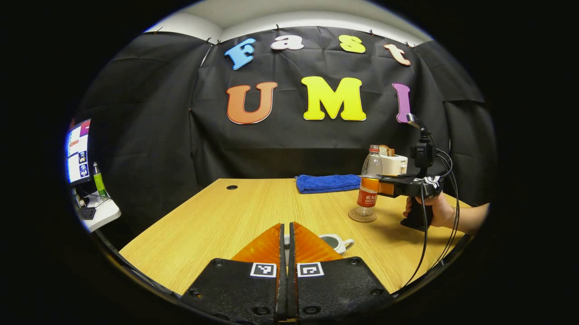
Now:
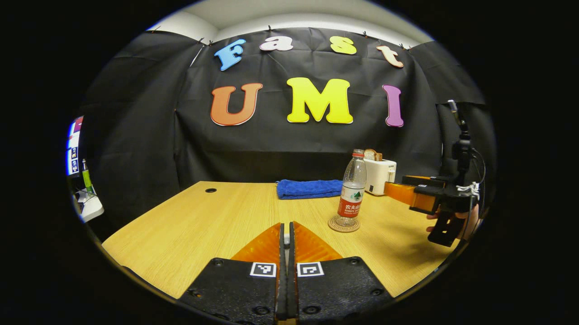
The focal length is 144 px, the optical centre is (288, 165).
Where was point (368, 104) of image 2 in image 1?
[380, 102]
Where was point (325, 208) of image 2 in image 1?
[344, 200]
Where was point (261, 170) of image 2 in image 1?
[279, 167]
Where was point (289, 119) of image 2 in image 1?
[305, 117]
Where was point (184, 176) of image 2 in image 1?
[203, 174]
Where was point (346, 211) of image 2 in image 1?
[366, 202]
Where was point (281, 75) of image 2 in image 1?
[295, 74]
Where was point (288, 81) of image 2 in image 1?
[303, 80]
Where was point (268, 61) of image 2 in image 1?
[281, 60]
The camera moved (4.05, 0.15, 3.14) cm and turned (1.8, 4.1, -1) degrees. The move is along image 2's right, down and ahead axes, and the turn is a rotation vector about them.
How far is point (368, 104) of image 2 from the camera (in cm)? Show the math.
Match in image 1: (380, 102)
Lens distortion: too large to triangulate
Depth by eye ≈ 65.4 cm
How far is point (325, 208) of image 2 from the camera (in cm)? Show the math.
Match in image 1: (344, 200)
Lens distortion: too large to triangulate
Depth by eye ≈ 45.4 cm
